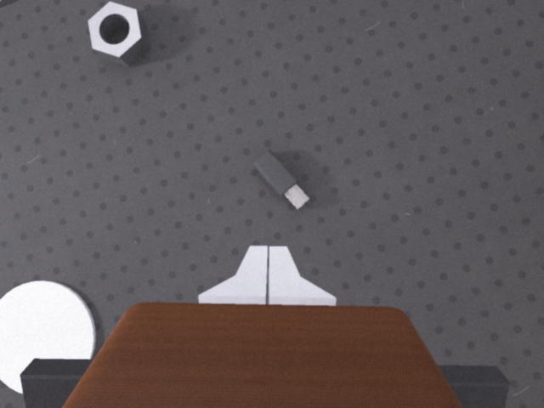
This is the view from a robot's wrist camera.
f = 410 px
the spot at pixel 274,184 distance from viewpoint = 302 mm
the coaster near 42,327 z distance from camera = 320 mm
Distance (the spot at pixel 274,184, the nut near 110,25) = 182 mm
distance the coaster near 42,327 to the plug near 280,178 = 218 mm
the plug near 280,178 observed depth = 301 mm
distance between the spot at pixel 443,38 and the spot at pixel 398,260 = 172 mm
